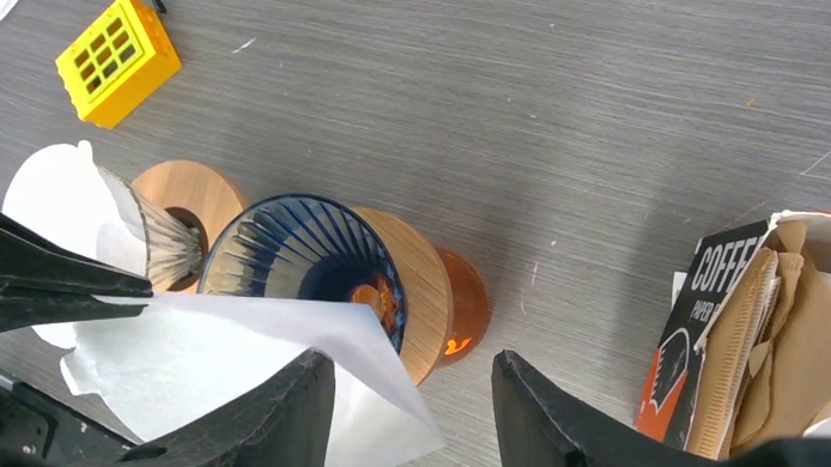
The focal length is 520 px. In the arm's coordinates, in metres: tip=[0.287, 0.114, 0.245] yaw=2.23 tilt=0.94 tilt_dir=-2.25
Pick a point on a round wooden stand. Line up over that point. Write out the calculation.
Round wooden stand: at (183, 186)
Where the gripper would land: (516, 328)
Error right in the picture ≈ -0.205 m
Error up in the picture ≈ 0.096 m
Picture right, in the arm's axes = (cos(yaw), sin(yaw)) = (cos(2.23), sin(2.23)) = (-0.612, 0.790)
Picture up, in the arm's axes = (-sin(yaw), cos(yaw)) = (-0.790, -0.612)
Move = error right × picture right + error up × picture up = -0.205 × (-0.612, 0.790) + 0.096 × (-0.790, -0.612) = (0.050, -0.221) m
Target = tip + move = (0.287, 0.114) + (0.050, -0.221) = (0.337, -0.107) m
Distance to move = √(0.050² + (-0.221)²) = 0.227 m
Lined up before moving (within 0.02 m)? 0.227 ≥ 0.02, so no
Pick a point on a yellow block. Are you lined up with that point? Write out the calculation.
Yellow block: at (120, 60)
Where the gripper would land: (516, 328)
Error right in the picture ≈ -0.328 m
Error up in the picture ≈ 0.226 m
Picture right, in the arm's axes = (cos(yaw), sin(yaw)) = (cos(2.23), sin(2.23)) = (-0.612, 0.790)
Picture up, in the arm's axes = (-sin(yaw), cos(yaw)) = (-0.790, -0.612)
Move = error right × picture right + error up × picture up = -0.328 × (-0.612, 0.790) + 0.226 × (-0.790, -0.612) = (0.022, -0.397) m
Target = tip + move = (0.287, 0.114) + (0.022, -0.397) = (0.309, -0.283) m
Distance to move = √(0.022² + (-0.397)²) = 0.398 m
Lined up (within 0.02 m)? 0.398 ≥ 0.02, so no
